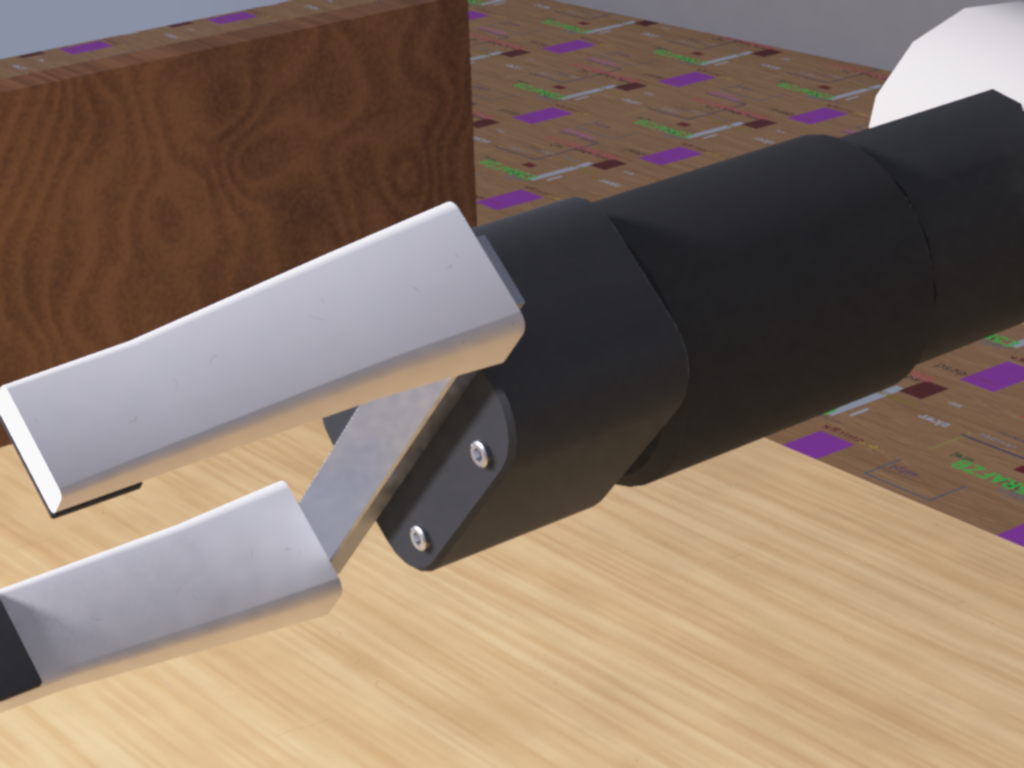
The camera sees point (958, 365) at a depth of 3.092 m.
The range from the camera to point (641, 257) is 0.472 m.
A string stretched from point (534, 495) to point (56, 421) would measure 0.112 m.
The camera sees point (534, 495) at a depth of 0.469 m.
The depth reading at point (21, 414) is 0.386 m.
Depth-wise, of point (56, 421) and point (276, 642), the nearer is point (56, 421).
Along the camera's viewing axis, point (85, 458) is 0.385 m out.
